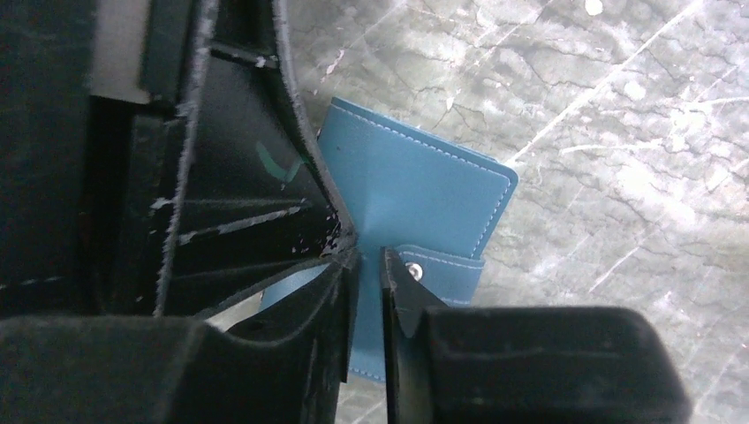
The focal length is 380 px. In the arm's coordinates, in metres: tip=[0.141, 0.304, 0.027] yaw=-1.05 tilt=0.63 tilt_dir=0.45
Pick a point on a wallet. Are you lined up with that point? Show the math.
Wallet: pixel (425, 190)
Spot straight below the gripper: (366, 241)
Error right in the image ≈ 0.023 m
Error up in the image ≈ 0.026 m
Image right, in the arm's axes = (cos(yaw), sin(yaw)) = (cos(-1.05), sin(-1.05)) = (0.498, -0.867)
Image up, in the arm's axes = (-sin(yaw), cos(yaw)) = (0.867, 0.498)
Move = error right × image right + error up × image up = 0.023 × (0.498, -0.867) + 0.026 × (0.867, 0.498) = (0.034, -0.007) m
Target = tip + move = (0.141, 0.304) + (0.034, -0.007) = (0.175, 0.297) m
Length of the move = √(0.034² + (-0.007)²) = 0.035 m
Lined up (within 0.02 m)? 0.035 ≥ 0.02, so no
